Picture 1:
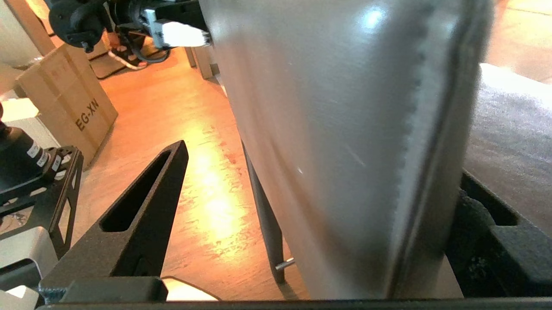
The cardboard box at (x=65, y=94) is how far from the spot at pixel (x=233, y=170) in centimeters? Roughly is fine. 82
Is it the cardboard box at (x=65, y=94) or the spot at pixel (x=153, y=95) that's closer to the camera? cardboard box at (x=65, y=94)
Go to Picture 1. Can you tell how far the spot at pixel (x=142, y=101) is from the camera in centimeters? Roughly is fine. 173
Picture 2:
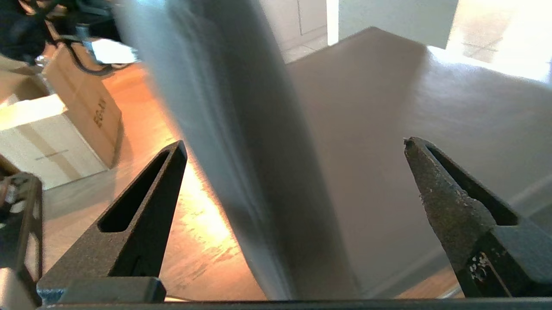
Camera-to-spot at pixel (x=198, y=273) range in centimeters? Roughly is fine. 83
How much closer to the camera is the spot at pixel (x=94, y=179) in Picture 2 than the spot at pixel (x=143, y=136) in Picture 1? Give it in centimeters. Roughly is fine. 26
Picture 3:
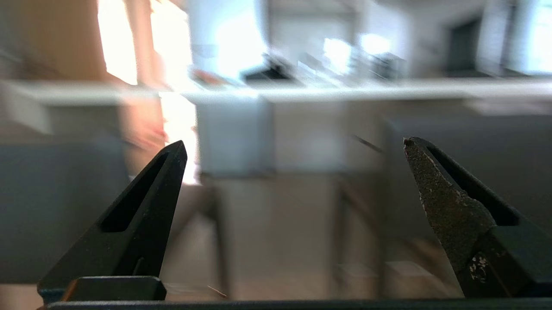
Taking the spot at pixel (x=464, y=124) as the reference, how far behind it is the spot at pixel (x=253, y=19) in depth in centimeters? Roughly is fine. 188
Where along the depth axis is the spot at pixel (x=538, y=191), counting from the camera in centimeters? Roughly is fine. 51
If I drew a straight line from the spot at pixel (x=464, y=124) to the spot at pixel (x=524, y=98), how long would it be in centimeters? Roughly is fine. 64
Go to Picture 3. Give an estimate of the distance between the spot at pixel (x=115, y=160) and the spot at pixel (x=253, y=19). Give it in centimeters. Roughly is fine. 231
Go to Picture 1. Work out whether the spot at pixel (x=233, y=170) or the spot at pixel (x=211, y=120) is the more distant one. spot at pixel (x=211, y=120)
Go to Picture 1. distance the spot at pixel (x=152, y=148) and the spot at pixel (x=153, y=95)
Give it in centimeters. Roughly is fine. 58
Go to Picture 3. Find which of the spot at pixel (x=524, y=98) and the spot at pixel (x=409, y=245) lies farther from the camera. spot at pixel (x=524, y=98)
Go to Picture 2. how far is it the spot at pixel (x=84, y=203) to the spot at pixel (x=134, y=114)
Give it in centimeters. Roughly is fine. 61
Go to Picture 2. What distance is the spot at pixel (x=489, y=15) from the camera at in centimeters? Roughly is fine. 184
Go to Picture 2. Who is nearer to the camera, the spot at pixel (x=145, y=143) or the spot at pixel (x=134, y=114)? spot at pixel (x=145, y=143)
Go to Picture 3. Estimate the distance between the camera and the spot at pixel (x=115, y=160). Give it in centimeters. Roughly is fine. 39
